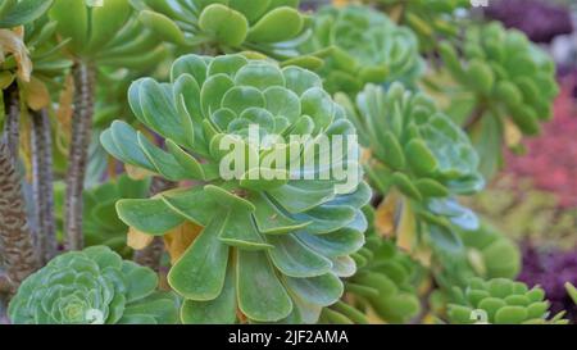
Taking the aeonium rosette near [248, 186] as the closer one, how much farther is the thick succulent stem near [78, 153]? [cm] Answer: approximately 15.3 centimetres
How far into the scene is pixel [77, 299], counting from the camera? [cm] Answer: approximately 101.3 centimetres
what is distance of pixel [326, 178] to the camera
[cm] Answer: approximately 101.0 centimetres
How far does pixel [417, 186] lie from the point of view of this shot? [cm] Answer: approximately 123.1 centimetres
Need depth of pixel [309, 205] from the camera. [cm] Answer: approximately 99.1 centimetres
Based on this photo, what's the distance between pixel [77, 299] and the thick succulent stem near [78, 153]? [cm] Answer: approximately 17.5 centimetres
